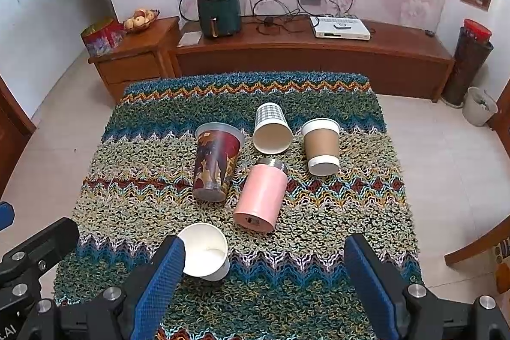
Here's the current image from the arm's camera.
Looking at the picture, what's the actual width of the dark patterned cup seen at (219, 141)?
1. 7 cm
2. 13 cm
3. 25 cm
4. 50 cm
1
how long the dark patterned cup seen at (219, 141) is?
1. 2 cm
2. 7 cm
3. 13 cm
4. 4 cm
3
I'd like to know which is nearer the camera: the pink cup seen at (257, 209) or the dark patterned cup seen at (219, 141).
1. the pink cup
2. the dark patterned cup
1
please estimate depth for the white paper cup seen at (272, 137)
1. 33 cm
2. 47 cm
2
